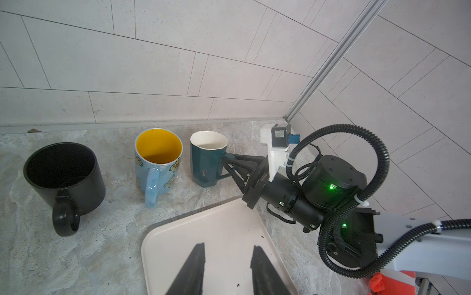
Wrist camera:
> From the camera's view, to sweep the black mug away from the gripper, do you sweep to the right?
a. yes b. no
b. no
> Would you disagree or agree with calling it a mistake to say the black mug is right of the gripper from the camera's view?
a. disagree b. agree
b. agree
